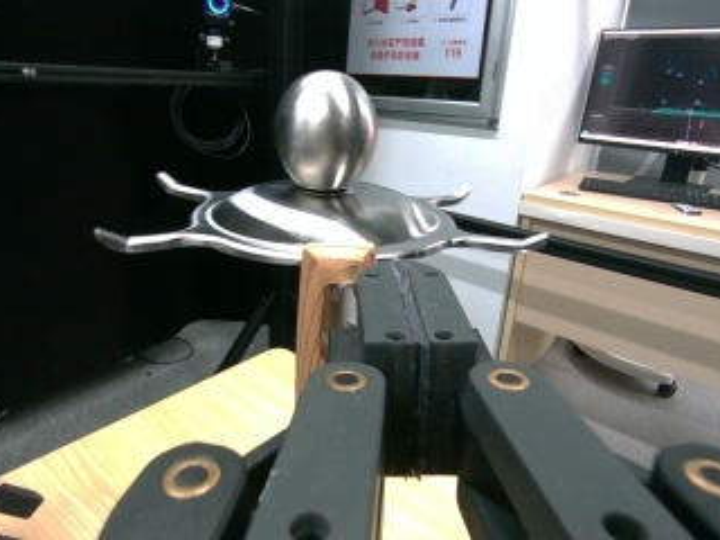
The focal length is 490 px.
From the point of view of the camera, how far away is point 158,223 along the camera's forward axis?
159.2 cm

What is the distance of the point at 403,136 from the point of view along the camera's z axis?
165.3 cm

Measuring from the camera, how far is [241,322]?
6.899 ft

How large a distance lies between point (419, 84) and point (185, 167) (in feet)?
2.64

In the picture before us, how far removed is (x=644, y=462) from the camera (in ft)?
4.79

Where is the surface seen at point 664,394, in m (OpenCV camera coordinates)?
(1.107, 0.453, 1.776)

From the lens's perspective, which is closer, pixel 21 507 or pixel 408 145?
pixel 21 507

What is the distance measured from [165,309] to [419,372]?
1792mm

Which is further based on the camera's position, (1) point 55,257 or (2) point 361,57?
(2) point 361,57

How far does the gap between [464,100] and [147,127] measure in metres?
0.96

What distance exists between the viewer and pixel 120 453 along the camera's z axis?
586 mm

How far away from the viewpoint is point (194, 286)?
178.9 centimetres

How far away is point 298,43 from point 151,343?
1.12 metres

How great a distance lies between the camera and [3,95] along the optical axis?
115.3 centimetres

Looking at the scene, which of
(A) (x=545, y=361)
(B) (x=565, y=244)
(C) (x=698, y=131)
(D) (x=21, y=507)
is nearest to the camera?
(D) (x=21, y=507)

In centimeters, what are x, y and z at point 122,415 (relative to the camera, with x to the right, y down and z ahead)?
(-75.3, 46.1, 153.8)

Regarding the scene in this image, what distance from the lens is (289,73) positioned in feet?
4.84
